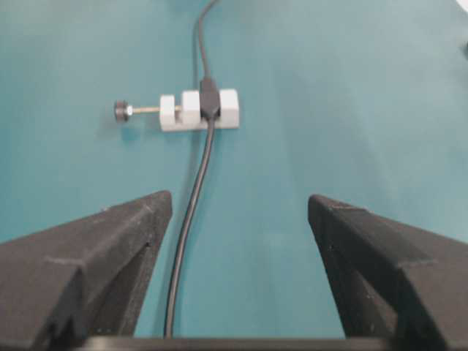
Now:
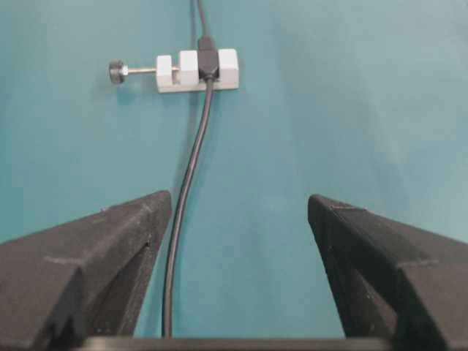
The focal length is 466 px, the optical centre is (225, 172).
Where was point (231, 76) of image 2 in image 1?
[232, 116]
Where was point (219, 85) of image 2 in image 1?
[220, 124]
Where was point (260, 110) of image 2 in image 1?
[260, 148]
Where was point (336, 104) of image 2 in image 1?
[333, 142]
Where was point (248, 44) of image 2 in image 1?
[248, 86]
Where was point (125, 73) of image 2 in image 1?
[129, 113]
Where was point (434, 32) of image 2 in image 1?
[427, 73]
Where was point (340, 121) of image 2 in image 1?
[338, 158]
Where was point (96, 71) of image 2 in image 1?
[101, 111]
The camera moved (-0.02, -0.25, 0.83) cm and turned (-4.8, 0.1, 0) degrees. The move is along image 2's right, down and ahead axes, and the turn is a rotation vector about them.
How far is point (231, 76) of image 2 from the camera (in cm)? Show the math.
In image 1: (232, 116)
Lens distortion: small
With the camera's turn undone = (232, 116) rotated by (4.8, -0.1, 0) degrees = (231, 76)
Shift in x = 231 - 231 = 0 px, too small to triangulate
Estimated depth ~ 36.8 cm
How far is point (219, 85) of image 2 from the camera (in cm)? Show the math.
In image 1: (220, 124)
Lens distortion: small
With the camera's turn undone = (220, 124) rotated by (4.8, -0.1, 0) degrees = (219, 84)
Shift in y = 84 - 85 = -1 px, too small to triangulate
Estimated depth ~ 37.5 cm
